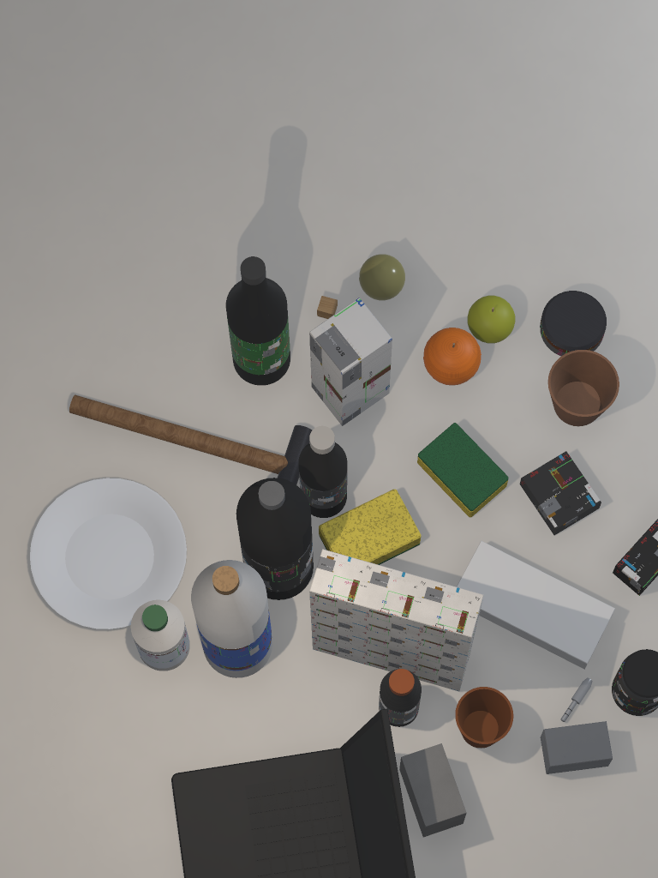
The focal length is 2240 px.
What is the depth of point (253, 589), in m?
2.580
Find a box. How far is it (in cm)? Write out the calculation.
Position in the image: (536, 604)
Edge pixels: (465, 570), (599, 638)
Span in pixels = √((599 − 465)² + (638 − 570)²) = 150 px
Physical span ≈ 18.6 cm
Depth = focal length × physical span ÷ span in pixels = 2240 × 18.6 ÷ 150 = 277.8 cm
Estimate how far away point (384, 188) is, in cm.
302.7
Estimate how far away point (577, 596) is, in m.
2.809
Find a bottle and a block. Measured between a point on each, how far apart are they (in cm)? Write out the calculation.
Bottle: at (258, 326), depth ≈ 275.2 cm
Block: at (432, 790), depth ≈ 268.2 cm
Gap across the image ≈ 59.6 cm
Depth gap = 275.2 − 268.2 = 7.0 cm
Straight-line distance = √(gap across the image² + depth gap²) = √(59.6² + 7.0²) = 60.0 cm
